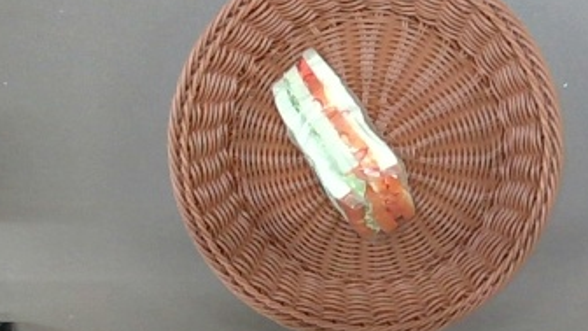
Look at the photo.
[INFO] farther from lens, the basket or the sandwich: basket
[INFO] the sandwich end-to-end length (inches): 5.3
[INFO] straight-line distance the basket at (487, 216) to the sandwich at (342, 142) (inches): 6.1
[INFO] width (the sandwich) (inches): 1.9
